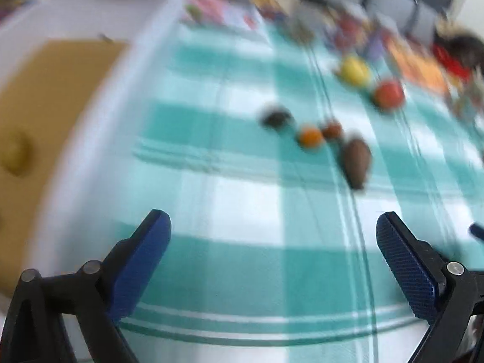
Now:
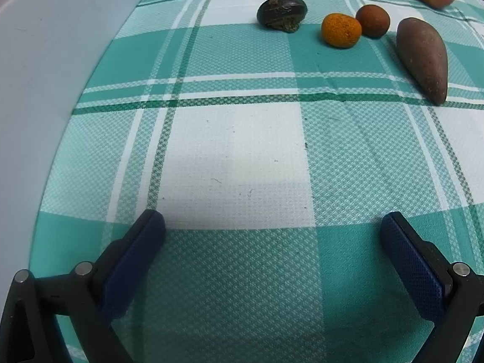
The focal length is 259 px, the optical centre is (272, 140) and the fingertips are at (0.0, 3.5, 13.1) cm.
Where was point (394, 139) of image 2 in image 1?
[326, 207]
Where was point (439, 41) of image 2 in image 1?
[368, 154]
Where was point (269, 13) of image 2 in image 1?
[265, 118]
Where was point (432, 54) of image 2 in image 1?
[360, 161]
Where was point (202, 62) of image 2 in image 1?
[222, 142]
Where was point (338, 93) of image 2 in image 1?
[299, 176]
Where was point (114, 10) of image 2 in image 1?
[159, 75]
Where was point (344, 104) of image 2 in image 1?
[302, 183]
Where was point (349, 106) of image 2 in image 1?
[305, 185]
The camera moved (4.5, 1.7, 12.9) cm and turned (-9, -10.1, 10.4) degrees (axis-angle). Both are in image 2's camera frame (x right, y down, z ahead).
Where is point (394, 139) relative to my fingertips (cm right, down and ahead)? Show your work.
In image 1: (326, 207)
Lens distortion: too large to triangulate
Estimated depth ≈ 13.9 cm
Right of the camera ≈ 7.1 cm
Down from the camera ≈ 0.0 cm
Offset = (right, down, depth) - fingertips = (7.1, 0.0, 13.9) - (0.0, 3.5, 13.1) = (7.1, -3.5, 0.8) cm
If I closed now, would that point be between the fingertips? no
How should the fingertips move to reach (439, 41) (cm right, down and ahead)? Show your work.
In image 1: (368, 154)
Lens distortion: too large to triangulate
Estimated depth ≈ 15.4 cm
Right of the camera ≈ 12.6 cm
Down from the camera ≈ -7.4 cm
Offset = (right, down, depth) - fingertips = (12.6, -7.4, 15.4) - (0.0, 3.5, 13.1) = (12.6, -10.9, 2.3) cm
If I closed now, would that point be between the fingertips? no
